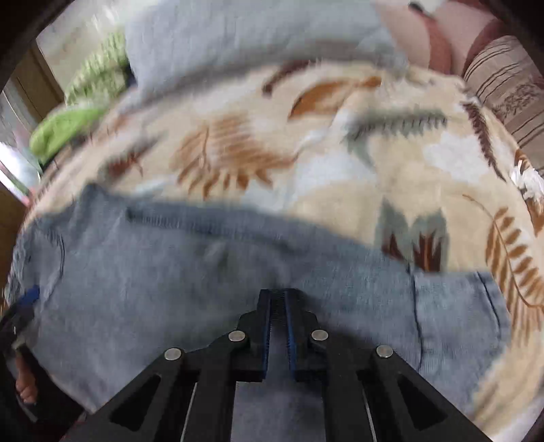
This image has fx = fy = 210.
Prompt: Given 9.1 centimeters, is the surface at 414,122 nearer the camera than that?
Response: no

